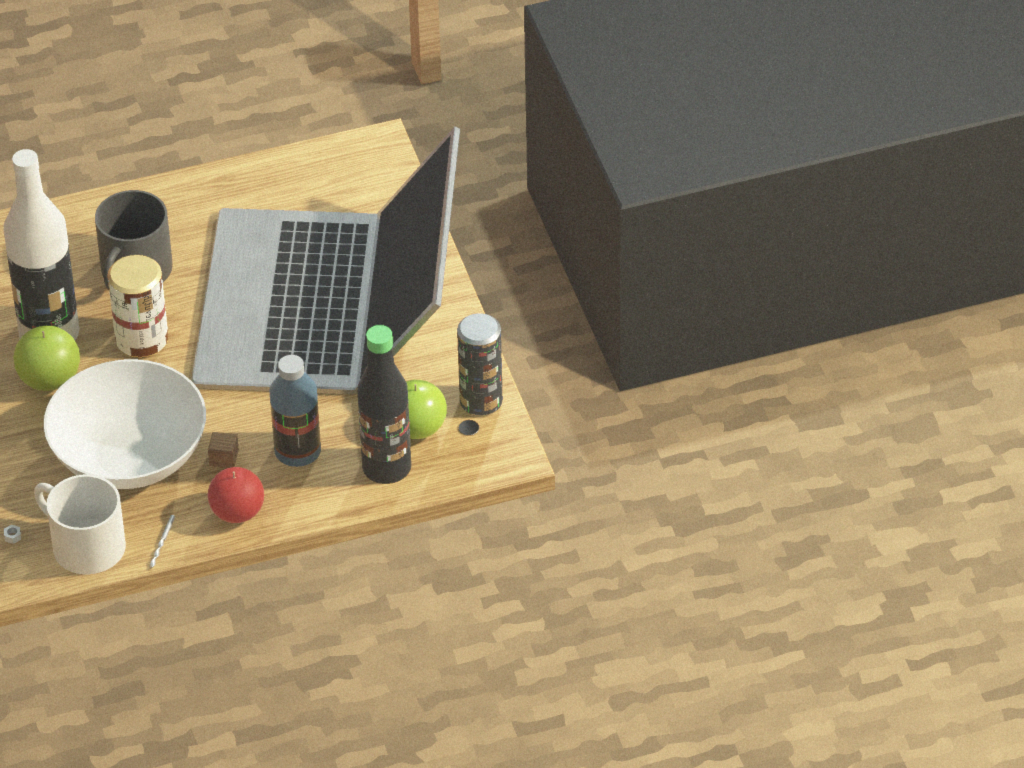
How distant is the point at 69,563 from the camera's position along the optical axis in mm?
5067

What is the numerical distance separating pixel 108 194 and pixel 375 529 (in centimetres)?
66.3

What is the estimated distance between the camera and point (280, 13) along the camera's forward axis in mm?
7012

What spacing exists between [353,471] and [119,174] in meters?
1.697

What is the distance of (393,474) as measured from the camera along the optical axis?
5.153 m

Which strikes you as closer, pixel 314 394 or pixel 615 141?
pixel 314 394

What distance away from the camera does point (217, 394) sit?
5269 mm

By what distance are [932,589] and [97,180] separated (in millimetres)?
1527

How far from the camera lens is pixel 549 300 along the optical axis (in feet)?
21.513

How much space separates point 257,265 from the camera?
5403 mm

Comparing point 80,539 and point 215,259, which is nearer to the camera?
point 80,539

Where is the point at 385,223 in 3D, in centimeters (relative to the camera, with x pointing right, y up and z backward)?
(-16.0, 20.4, -541.7)

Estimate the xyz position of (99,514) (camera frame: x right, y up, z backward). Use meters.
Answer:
(-0.494, -0.156, -5.119)

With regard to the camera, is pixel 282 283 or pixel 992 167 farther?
pixel 992 167

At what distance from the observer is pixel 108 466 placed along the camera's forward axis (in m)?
5.185

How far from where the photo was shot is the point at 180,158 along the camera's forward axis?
6.783m

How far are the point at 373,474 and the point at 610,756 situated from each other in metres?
0.947
